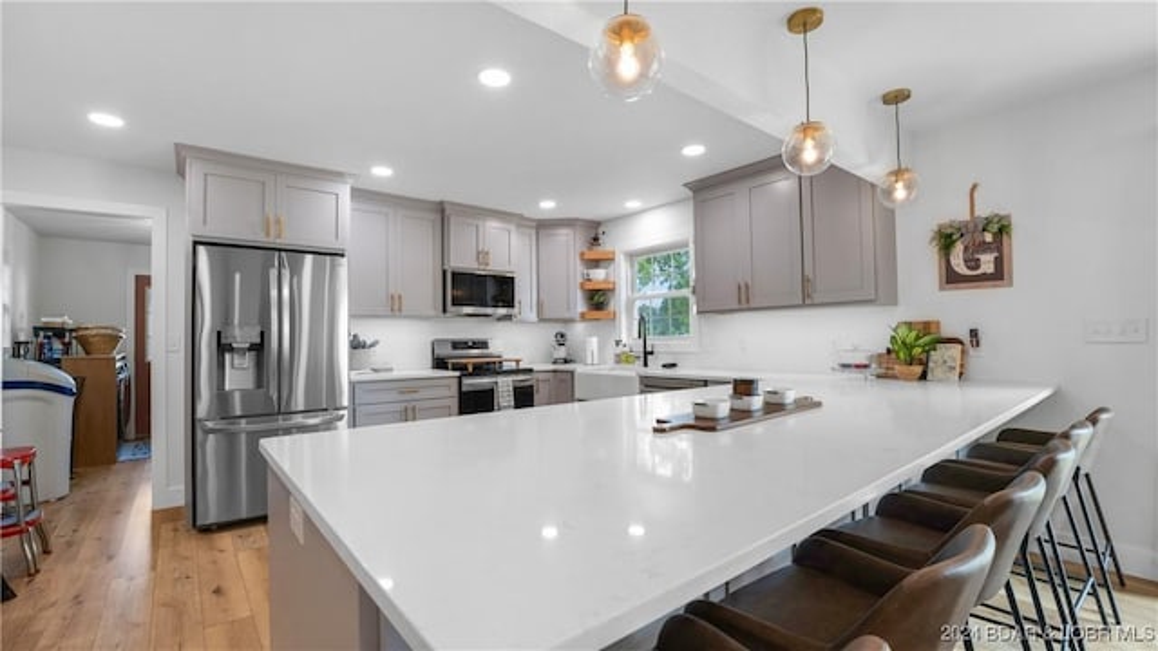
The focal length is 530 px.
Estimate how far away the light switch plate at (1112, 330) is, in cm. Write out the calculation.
Endpoints: (1084, 330), (1148, 330)
Actual size ~ 30.6 cm
Size in the image = 1148 - 1084 = 64 px
Depth = focal length * actual size / size in the image = 530 * 30.6 / 64 = 253.4 cm
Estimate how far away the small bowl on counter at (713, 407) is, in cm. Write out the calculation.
Endpoints: (692, 409), (730, 409)
Actual size ~ 12.0 cm
Size in the image = 730 - 692 = 38 px
Depth = focal length * actual size / size in the image = 530 * 12.0 / 38 = 167.4 cm
